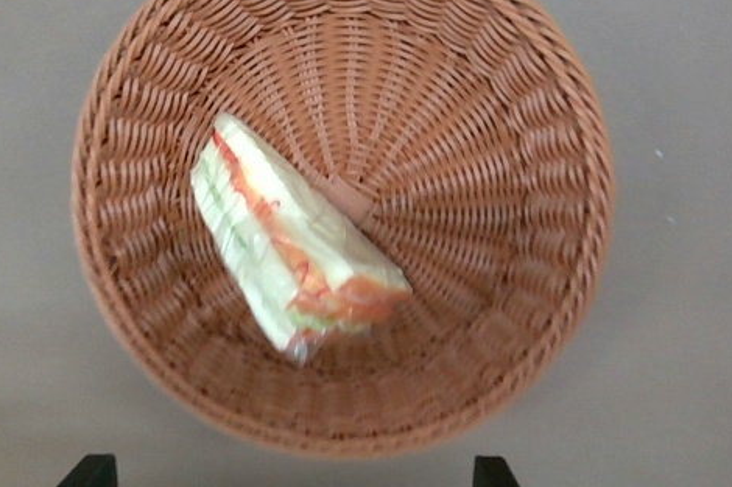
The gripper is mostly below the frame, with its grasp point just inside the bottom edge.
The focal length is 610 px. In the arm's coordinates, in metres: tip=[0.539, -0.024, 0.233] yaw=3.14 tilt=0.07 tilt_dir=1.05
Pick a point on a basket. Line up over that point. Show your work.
Basket: at (496, 92)
Spot straight below the gripper: (325, 333)
Error right in the picture ~ 0.092 m
Error up in the picture ~ 0.108 m
Picture right, in the arm's axes = (cos(yaw), sin(yaw)) = (cos(3.14), sin(3.14)) = (-1.000, 0.002)
Picture up, in the arm's axes = (-sin(yaw), cos(yaw)) = (-0.002, -1.000)
Move = error right * picture right + error up * picture up = 0.092 * (-1.000, 0.002) + 0.108 * (-0.002, -1.000) = (-0.092, -0.108) m
Target = tip + move = (0.539, -0.024) + (-0.092, -0.108) = (0.447, -0.132) m
Distance to move = sqrt((-0.092)**2 + (-0.108)**2) = 0.142 m
Lined up before the move (within 0.02 m)? 0.142 >= 0.02, so no
